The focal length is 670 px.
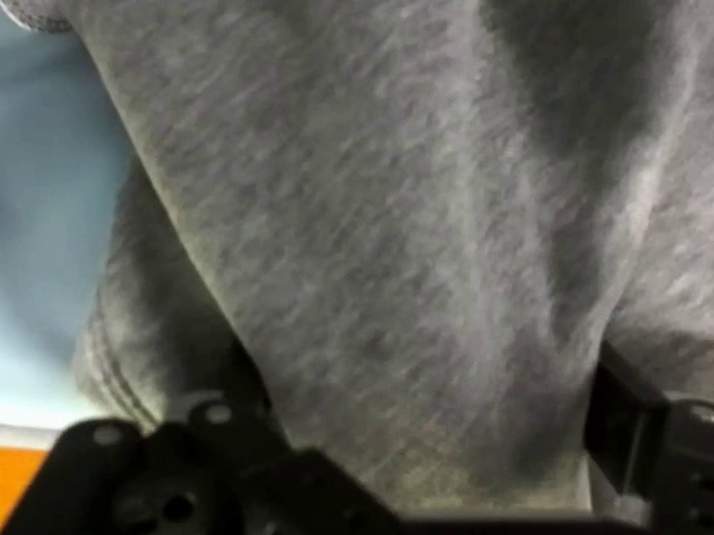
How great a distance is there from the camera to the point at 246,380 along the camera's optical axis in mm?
134

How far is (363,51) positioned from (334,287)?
4.9 cm

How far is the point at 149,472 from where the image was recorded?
10.7 centimetres

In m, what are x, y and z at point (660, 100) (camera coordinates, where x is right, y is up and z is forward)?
(0.065, 0.036, 0.154)

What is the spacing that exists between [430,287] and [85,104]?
0.125 m

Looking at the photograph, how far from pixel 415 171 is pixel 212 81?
0.155 ft

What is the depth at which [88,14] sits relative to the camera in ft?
0.506

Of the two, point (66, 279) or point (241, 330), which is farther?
point (66, 279)

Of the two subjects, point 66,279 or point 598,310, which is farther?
point 66,279

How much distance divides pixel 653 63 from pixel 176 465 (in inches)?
5.22

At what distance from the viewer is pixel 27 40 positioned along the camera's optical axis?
0.680 ft

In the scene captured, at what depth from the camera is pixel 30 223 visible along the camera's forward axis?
0.169 m

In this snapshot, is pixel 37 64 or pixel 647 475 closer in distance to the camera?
pixel 647 475

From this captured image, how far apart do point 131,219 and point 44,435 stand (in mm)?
68

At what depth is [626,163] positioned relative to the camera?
152 millimetres

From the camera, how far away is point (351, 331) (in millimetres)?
127

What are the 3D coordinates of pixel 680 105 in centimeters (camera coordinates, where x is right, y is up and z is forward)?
(7.0, 3.5, 15.5)

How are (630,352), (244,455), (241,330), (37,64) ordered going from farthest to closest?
(37,64)
(630,352)
(241,330)
(244,455)

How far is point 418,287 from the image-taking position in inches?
5.05

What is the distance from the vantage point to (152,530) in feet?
0.354

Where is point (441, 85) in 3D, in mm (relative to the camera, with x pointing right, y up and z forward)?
(17, 37, 139)

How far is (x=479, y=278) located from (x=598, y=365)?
0.039m

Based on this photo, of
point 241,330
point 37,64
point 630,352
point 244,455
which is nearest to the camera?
point 244,455
